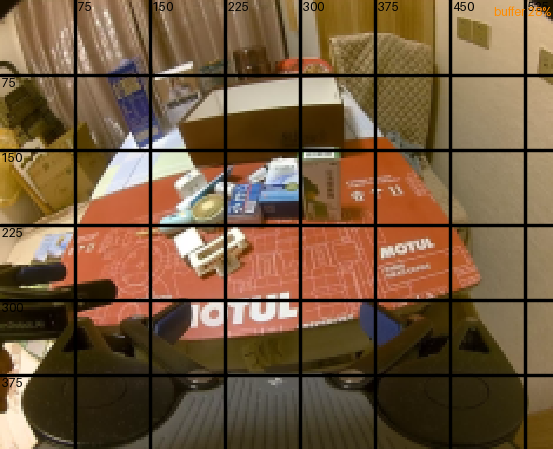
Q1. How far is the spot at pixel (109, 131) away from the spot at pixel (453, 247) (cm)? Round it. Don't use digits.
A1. Two hundred fifteen centimetres.

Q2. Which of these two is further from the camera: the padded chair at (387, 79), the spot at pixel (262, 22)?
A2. The spot at pixel (262, 22).

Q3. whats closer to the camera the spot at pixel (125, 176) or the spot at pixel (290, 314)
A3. The spot at pixel (290, 314).

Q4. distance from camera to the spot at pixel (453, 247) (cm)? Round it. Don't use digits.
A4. Thirty-two centimetres.

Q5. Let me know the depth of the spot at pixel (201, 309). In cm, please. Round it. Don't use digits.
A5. Thirty-three centimetres.

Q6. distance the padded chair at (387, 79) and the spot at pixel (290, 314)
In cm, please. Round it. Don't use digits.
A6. Eighty-nine centimetres.

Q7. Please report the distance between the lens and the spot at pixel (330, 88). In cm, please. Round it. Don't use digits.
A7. Fifty-nine centimetres.

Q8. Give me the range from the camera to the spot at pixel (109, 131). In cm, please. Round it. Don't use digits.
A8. One hundred fifty-six centimetres.

